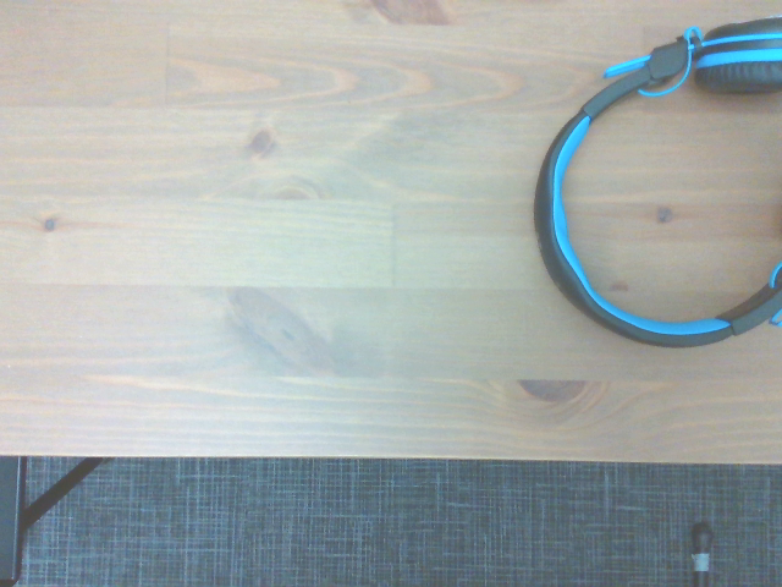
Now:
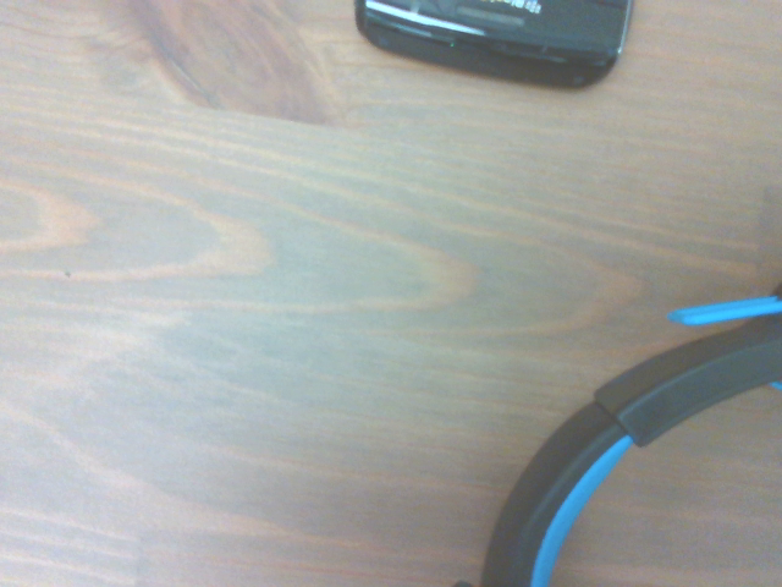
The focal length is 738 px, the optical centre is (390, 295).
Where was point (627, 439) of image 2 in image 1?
[587, 117]
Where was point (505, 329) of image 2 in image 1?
[536, 102]
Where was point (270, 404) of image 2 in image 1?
[440, 146]
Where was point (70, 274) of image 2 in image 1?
[350, 101]
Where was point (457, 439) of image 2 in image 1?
[521, 151]
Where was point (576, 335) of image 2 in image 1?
[567, 101]
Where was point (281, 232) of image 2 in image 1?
[435, 73]
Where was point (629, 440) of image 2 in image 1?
[588, 118]
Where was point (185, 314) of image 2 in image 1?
[399, 113]
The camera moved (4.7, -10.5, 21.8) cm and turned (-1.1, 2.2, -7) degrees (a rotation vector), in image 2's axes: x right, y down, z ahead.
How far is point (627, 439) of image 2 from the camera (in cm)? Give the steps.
In image 1: (587, 117)
Lens distortion: small
Corrected for the turn = (587, 117) rotated by (1.1, -2.2, 7) degrees = (579, 127)
Parallax in y = 127 − 439 = -312 px
Pixels from centre = 127 − 295 = -168 px
Depth = (focal length × move down − pixels from centre × move ahead) ÷ parallax = (738 × (-10.5) − (-168) × 21.8) ÷ (-312) = (-7749 − (-3662.4)) ÷ (-312) = -4086.6 ÷ (-312) = 13.1 cm
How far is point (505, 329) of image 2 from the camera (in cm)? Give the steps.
In image 1: (536, 102)
Lens distortion: small
Corrected for the turn = (536, 102) rotated by (1.1, -2.2, 7) degrees = (531, 106)
Parallax in y = 106 − 329 = -223 px
Pixels from centre = 106 − 295 = -189 px
Depth = (focal length × move down − pixels from centre × move ahead) ÷ parallax = (738 × (-10.5) − (-189) × 21.8) ÷ (-223) = (-7749 − (-4120.2)) ÷ (-223) = -3628.8 ÷ (-223) = 16.3 cm
